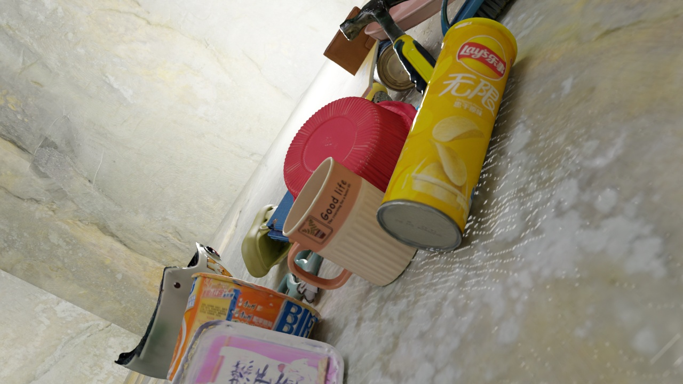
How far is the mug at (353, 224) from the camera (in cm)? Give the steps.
Edge pixels: (300, 191), (410, 262)
Actual span across the view ≈ 12.4 cm
Span in the image = √((410 - 300)² + (262 - 191)²) = 131 px
Focal length ≈ 490 px
Depth = focal length × actual span / span in the image = 490 × 12.4 / 131 = 46.4 cm
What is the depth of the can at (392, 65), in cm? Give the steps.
Edge pixels: (380, 41), (407, 90)
Actual span across the view ≈ 8.8 cm
Span in the image = √((407 - 380)² + (90 - 41)²) = 56 px
Depth = focal length × actual span / span in the image = 490 × 8.8 / 56 = 77.0 cm
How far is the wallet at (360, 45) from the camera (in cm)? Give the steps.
Edge pixels: (359, 8), (327, 58)
Actual span across the view ≈ 11.1 cm
Span in the image = √((359 - 327)² + (58 - 8)²) = 59 px
Depth = focal length × actual span / span in the image = 490 × 11.1 / 59 = 92.2 cm
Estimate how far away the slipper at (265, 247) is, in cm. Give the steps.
Edge pixels: (265, 205), (265, 275)
Actual span across the view ≈ 12.4 cm
Span in the image = 275 - 205 = 70 px
Depth = focal length × actual span / span in the image = 490 × 12.4 / 70 = 86.8 cm
